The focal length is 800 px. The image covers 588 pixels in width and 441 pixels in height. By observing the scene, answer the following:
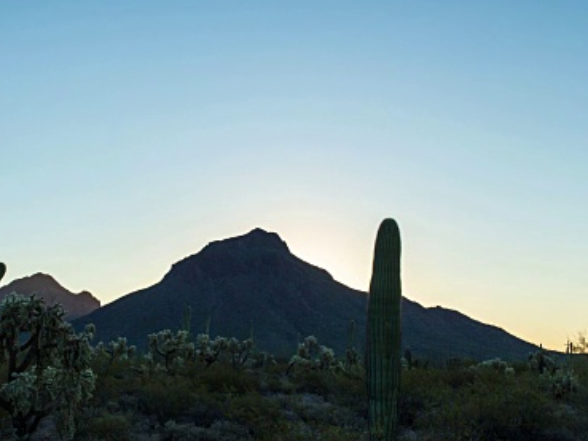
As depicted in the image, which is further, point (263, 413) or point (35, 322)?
point (263, 413)

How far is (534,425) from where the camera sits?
14.3 metres

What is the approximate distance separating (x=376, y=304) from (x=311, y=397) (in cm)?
949

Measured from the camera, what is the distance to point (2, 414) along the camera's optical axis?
12.3 metres

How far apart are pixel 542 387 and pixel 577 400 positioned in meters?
4.52

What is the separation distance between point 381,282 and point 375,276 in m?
0.18

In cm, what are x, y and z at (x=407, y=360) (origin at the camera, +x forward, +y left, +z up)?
(2916, -406, -508)

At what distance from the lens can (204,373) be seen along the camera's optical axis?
20263mm

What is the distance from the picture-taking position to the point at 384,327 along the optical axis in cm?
1207

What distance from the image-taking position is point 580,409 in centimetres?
1586

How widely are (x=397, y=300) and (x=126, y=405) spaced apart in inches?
258

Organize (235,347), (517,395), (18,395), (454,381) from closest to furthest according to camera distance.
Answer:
(18,395)
(517,395)
(454,381)
(235,347)

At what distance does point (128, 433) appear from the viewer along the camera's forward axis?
486 inches

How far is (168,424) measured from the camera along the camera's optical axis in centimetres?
1338

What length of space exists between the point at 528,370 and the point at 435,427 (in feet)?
44.8

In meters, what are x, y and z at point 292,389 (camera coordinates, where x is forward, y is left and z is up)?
(21.81, 0.06, -4.62)

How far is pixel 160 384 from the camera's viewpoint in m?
16.8

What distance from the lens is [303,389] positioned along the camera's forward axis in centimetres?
2289

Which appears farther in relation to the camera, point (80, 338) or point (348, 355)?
point (348, 355)

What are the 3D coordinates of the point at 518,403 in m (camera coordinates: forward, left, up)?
(14.39, -3.95, -3.24)

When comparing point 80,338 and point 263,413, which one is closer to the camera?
point 80,338

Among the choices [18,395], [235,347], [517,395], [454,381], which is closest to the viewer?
[18,395]

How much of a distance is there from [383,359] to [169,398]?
5362 mm
